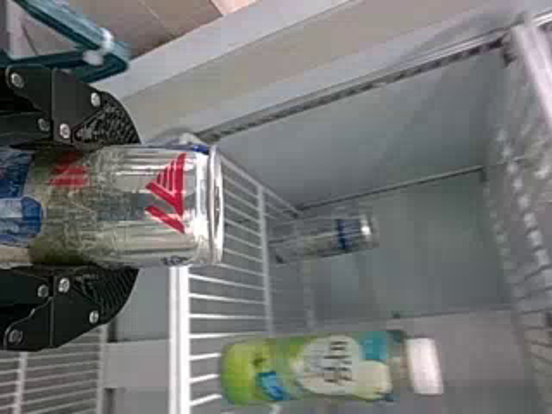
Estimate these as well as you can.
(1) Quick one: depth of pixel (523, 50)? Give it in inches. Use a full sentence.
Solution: In camera coordinates, pixel (523, 50) has a depth of 9.5 in.
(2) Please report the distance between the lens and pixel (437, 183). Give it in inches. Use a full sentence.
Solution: Along the camera's viewing axis, pixel (437, 183) is 22.3 in out.
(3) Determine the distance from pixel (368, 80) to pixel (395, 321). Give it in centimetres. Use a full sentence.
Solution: A straight line from pixel (368, 80) to pixel (395, 321) would be 36.5 cm long.
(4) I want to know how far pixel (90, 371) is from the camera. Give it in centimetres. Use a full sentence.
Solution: The range from the camera to pixel (90, 371) is 69.9 cm.
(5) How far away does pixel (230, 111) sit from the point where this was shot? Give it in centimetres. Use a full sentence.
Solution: Pixel (230, 111) lies at roughly 34.8 cm from the camera.
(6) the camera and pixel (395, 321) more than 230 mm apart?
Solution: yes
